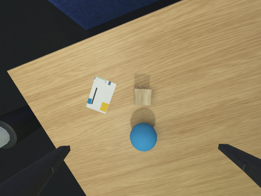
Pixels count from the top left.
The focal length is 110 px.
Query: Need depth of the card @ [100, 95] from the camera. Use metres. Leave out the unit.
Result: 0.284
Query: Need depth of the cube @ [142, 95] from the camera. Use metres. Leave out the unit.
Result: 0.246
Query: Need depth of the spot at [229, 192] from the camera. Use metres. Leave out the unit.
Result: 0.377
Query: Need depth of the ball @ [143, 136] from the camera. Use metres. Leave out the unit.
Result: 0.248
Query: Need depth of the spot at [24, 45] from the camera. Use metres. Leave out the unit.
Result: 1.104
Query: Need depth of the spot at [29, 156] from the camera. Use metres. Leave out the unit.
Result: 1.482
